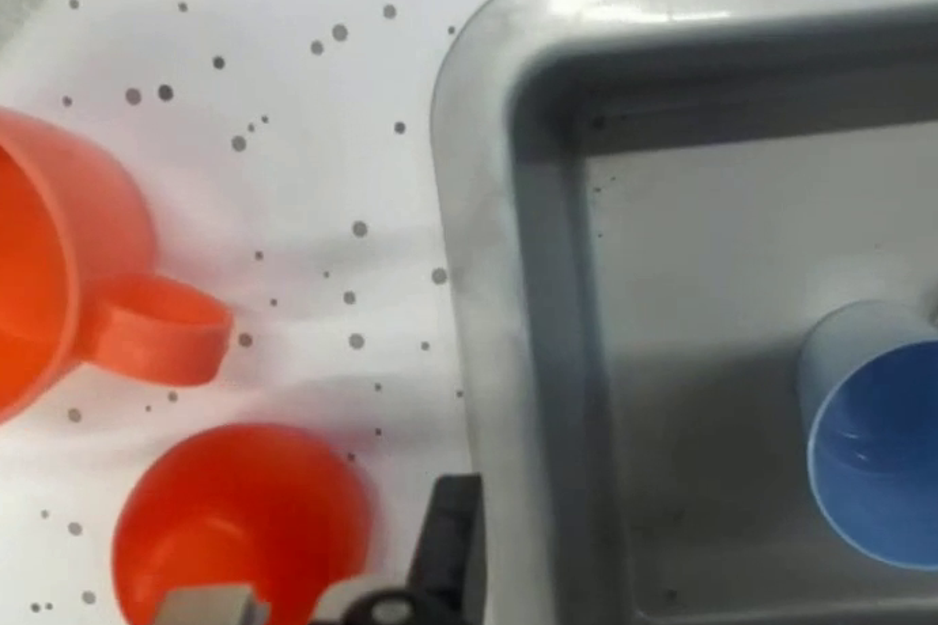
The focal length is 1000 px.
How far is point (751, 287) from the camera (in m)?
0.251
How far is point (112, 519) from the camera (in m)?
0.218
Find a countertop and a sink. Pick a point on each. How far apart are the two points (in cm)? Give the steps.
Countertop: pixel (303, 173), depth ≈ 19.6 cm
Sink: pixel (483, 300), depth ≈ 19.5 cm
Gap in the image plane ≈ 4.3 cm
Depth gap = 19.6 − 19.5 = 0.1 cm
Total distance = √(gap in the image plane² + depth gap²) = √(4.3² + 0.1²) = 4.3 cm
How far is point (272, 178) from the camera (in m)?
0.197
